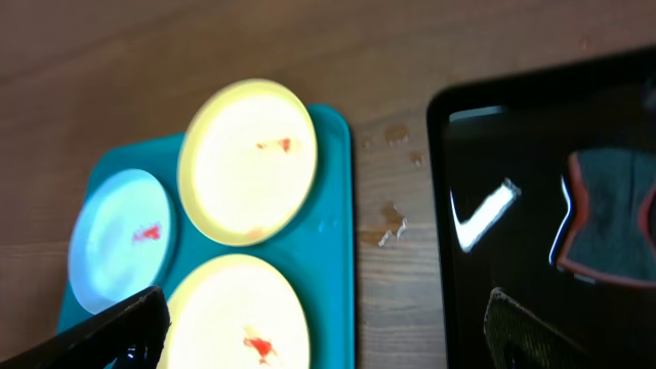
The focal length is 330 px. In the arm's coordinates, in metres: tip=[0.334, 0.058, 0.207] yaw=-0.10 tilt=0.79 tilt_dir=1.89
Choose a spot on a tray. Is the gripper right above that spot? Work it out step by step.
Tray: at (309, 250)
Going straight down, the gripper lands at: (419, 287)
Error right in the image ≈ -0.106 m
Error up in the image ≈ 0.034 m
Image right, in the arm's axes = (cos(yaw), sin(yaw)) = (cos(-0.10), sin(-0.10)) = (0.995, -0.100)
Image up, in the arm's axes = (-sin(yaw), cos(yaw)) = (0.100, 0.995)
Move = error right × image right + error up × image up = -0.106 × (0.995, -0.100) + 0.034 × (0.100, 0.995) = (-0.102, 0.044) m
Goal = tip + move = (0.334, 0.058) + (-0.102, 0.044) = (0.232, 0.102) m
Length of the move = √((-0.102)² + 0.044²) = 0.111 m
Lined up (within 0.02 m)? 0.111 ≥ 0.02, so no
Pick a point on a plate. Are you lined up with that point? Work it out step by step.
Plate: at (247, 163)
Going straight down, the gripper lands at: (419, 287)
Error right in the image ≈ -0.182 m
Error up in the image ≈ 0.133 m
Image right, in the arm's axes = (cos(yaw), sin(yaw)) = (cos(-0.10), sin(-0.10)) = (0.995, -0.100)
Image up, in the arm's axes = (-sin(yaw), cos(yaw)) = (0.100, 0.995)
Move = error right × image right + error up × image up = -0.182 × (0.995, -0.100) + 0.133 × (0.100, 0.995) = (-0.168, 0.151) m
Goal = tip + move = (0.334, 0.058) + (-0.168, 0.151) = (0.166, 0.209) m
Length of the move = √((-0.168)² + 0.151²) = 0.226 m
Lined up (within 0.02 m)? 0.226 ≥ 0.02, so no
